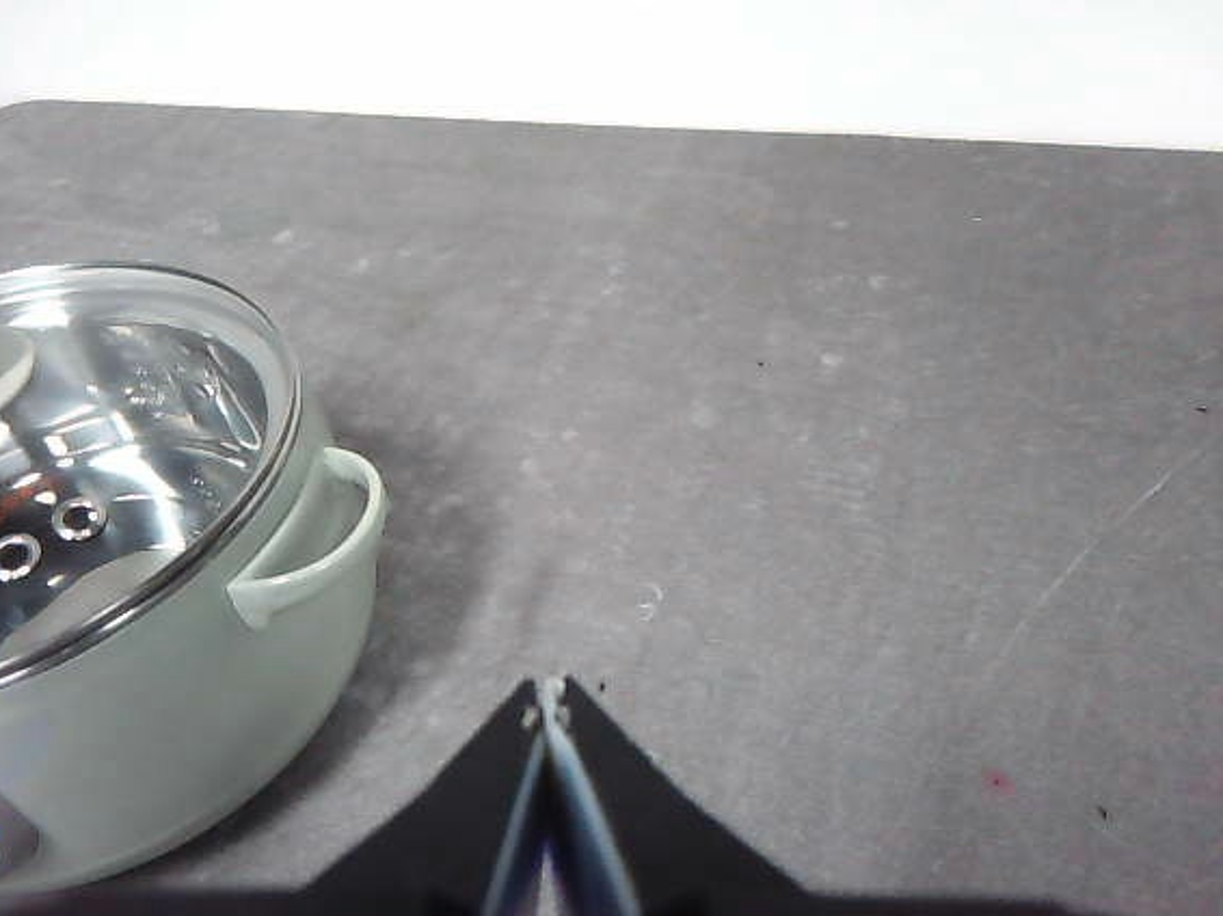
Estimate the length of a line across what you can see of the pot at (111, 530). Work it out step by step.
Actual size ≈ 25.3 cm
Edge pixels: (113, 266), (113, 871)
Size in the image = 871 - 266 = 605 px
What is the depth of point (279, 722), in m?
0.372
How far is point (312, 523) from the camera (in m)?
0.354
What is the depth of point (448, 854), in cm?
8.4
